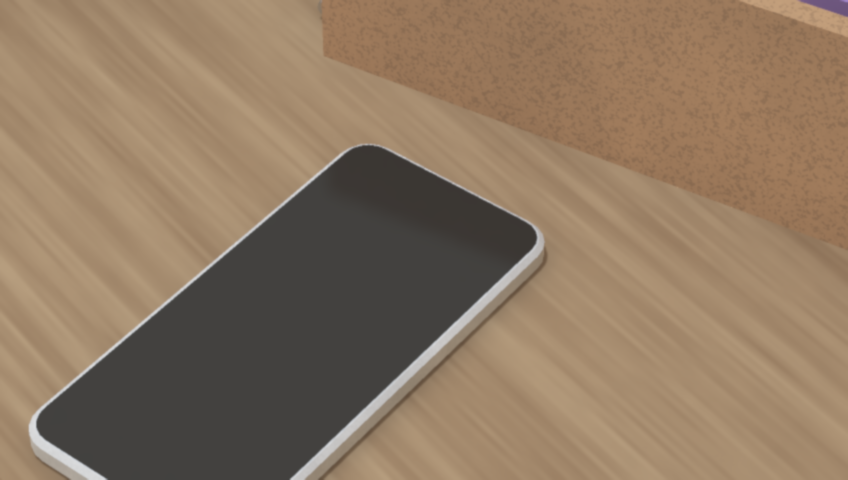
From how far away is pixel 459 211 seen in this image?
69.2 centimetres

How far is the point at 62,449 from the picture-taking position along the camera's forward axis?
2.058 feet

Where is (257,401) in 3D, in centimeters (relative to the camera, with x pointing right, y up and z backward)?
(-4.4, -4.3, -64.0)

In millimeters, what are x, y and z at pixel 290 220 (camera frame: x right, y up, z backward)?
(-38, 6, -690)

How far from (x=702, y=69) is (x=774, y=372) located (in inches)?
3.48

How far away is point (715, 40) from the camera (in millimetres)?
669

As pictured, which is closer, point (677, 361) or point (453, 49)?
point (677, 361)

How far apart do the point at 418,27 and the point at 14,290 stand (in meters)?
0.146

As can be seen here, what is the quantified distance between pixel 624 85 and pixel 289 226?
0.346ft

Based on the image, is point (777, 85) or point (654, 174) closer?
point (777, 85)

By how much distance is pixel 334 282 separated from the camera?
67.2 cm

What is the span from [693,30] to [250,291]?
0.470 ft

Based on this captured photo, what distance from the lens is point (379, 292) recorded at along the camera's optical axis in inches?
26.33

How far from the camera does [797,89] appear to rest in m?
0.665

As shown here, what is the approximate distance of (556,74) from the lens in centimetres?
70.8

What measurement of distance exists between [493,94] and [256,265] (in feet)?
0.325

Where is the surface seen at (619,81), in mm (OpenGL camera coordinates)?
(57, 46, -697)

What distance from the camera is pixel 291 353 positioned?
2.139 feet

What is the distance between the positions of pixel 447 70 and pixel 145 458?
6.73 inches

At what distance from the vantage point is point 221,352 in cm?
65.2
